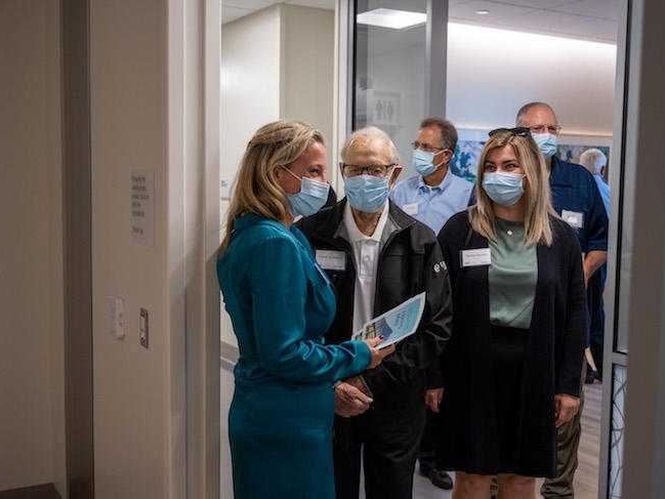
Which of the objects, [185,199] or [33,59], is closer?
[185,199]

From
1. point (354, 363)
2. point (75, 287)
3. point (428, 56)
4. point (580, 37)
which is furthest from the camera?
point (580, 37)

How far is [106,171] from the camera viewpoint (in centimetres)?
258

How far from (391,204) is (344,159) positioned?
228 millimetres

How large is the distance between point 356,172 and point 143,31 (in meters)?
0.82

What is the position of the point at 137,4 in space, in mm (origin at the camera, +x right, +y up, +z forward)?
(-561, 706, 2188)

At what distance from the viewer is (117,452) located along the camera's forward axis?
2584 millimetres

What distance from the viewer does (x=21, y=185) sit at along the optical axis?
349 cm

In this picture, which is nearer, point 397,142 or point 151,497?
point 151,497

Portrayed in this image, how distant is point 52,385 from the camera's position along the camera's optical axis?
11.7ft

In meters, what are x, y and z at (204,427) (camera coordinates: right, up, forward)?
(-0.36, -0.50, 2.13)

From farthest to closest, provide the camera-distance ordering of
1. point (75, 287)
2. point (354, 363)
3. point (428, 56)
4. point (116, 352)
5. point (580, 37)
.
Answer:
point (580, 37) > point (428, 56) > point (75, 287) > point (116, 352) > point (354, 363)

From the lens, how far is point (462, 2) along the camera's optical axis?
5983mm

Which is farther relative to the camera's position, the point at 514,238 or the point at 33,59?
the point at 33,59

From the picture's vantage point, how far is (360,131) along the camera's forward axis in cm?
261

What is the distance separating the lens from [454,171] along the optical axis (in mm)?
7370

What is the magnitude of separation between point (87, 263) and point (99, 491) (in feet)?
2.81

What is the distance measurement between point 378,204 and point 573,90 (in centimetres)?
666

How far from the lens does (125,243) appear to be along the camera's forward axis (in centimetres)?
240

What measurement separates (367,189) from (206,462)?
0.99 meters

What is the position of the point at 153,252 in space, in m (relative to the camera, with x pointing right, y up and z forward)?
(-0.51, -0.01, 2.16)

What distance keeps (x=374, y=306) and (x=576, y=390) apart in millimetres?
724

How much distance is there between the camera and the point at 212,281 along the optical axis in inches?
83.0
